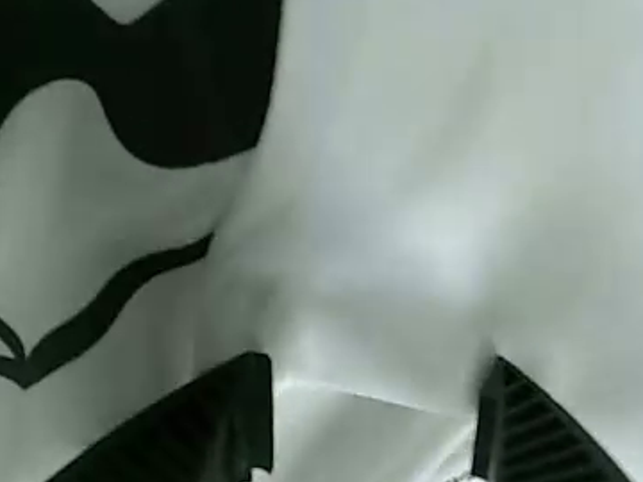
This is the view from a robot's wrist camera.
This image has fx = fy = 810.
How long would a straight line from the surface at (206, 443) to the surface at (461, 70) be?
approx. 0.065 m
Give me the range from the camera to the surface at (61, 2).
approx. 0.110 m
For the log: distance between the surface at (545, 140) and the surface at (427, 65)?
approx. 0.022 m
Estimate how far from the lens the surface at (183, 182) is.
approx. 0.121 m
how far away is the surface at (206, 443) from the camera in this shot
approx. 0.110 m
How far off is the surface at (427, 65) from whoever took this picture?
approx. 0.119 m
